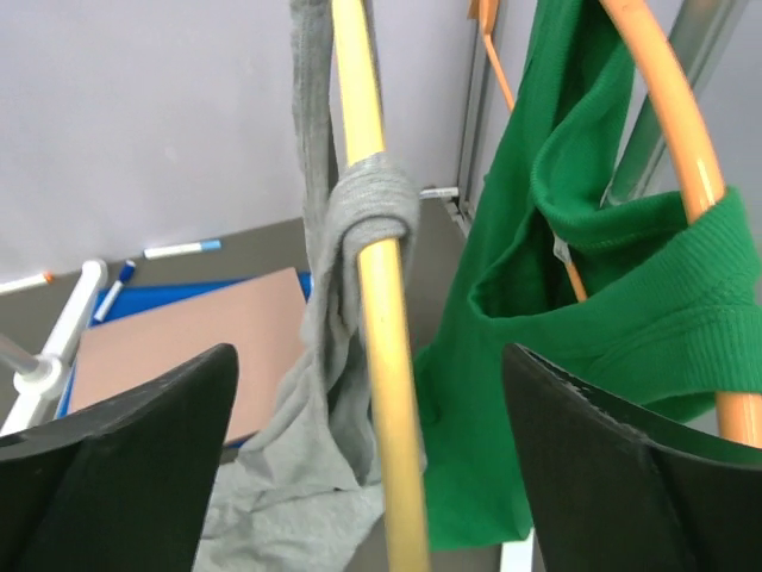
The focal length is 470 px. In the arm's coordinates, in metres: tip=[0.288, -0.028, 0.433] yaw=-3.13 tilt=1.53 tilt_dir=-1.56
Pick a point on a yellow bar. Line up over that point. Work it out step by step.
Yellow bar: at (411, 553)
Spot straight below the gripper: (369, 353)
Offset right in the picture ~ 0.011 m
Offset up in the picture ~ -0.057 m
Picture right, in the arm's axes = (cos(yaw), sin(yaw)) = (cos(-3.13), sin(-3.13)) = (-1.000, -0.012)
Picture up, in the arm's axes = (-sin(yaw), cos(yaw)) = (0.012, -1.000)
Move = offset right * picture right + offset up * picture up = 0.011 * (-1.000, -0.012) + (-0.057) * (0.012, -1.000) = (-0.012, 0.057) m
Target = tip + move = (0.288, -0.028) + (-0.012, 0.057) = (0.276, 0.029) m
Length of the move = sqrt((-0.012)**2 + 0.057**2) = 0.058 m
Lined up to begin with (within 0.02 m)? 0.058 >= 0.02, so no
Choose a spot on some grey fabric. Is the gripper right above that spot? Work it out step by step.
Grey fabric: at (298, 501)
Spot straight below the gripper: (369, 353)
Offset right in the picture ~ -0.097 m
Offset up in the picture ~ 0.042 m (measured parallel to the ground, though from here the point appears below the landing spot)
Picture right, in the arm's axes = (cos(yaw), sin(yaw)) = (cos(-3.13), sin(-3.13)) = (-1.000, -0.012)
Picture up, in the arm's axes = (-sin(yaw), cos(yaw)) = (0.012, -1.000)
Move = offset right * picture right + offset up * picture up = -0.097 * (-1.000, -0.012) + 0.042 * (0.012, -1.000) = (0.098, -0.041) m
Target = tip + move = (0.288, -0.028) + (0.098, -0.041) = (0.386, -0.069) m
Length of the move = sqrt(0.098**2 + (-0.041)**2) = 0.106 m
Lined up (within 0.02 m)? 0.106 >= 0.02, so no
